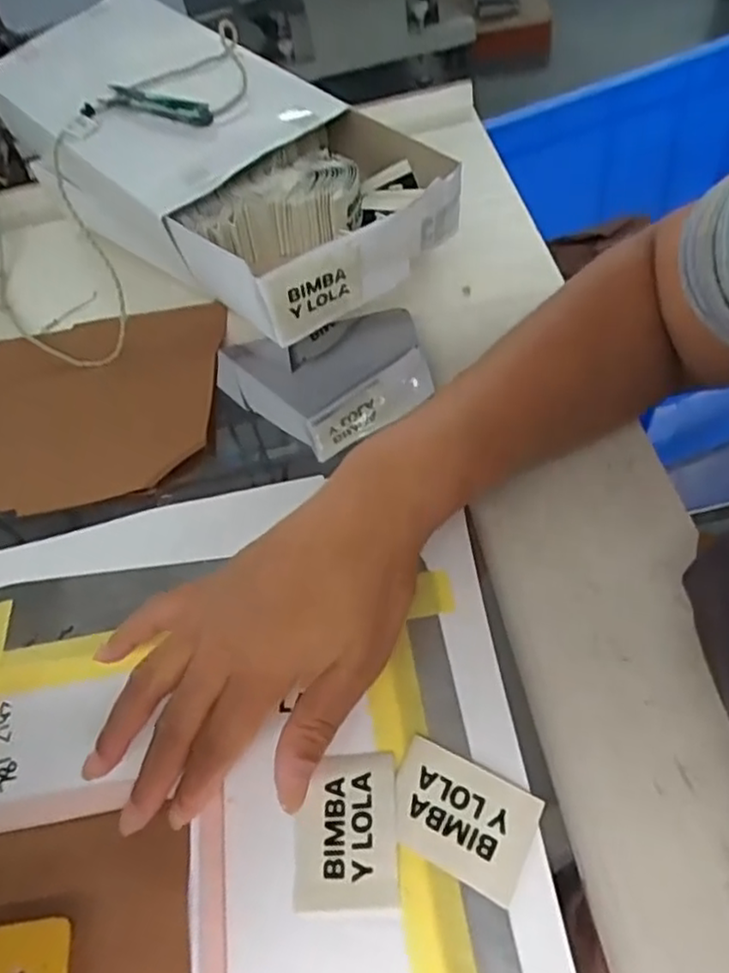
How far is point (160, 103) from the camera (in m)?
0.486
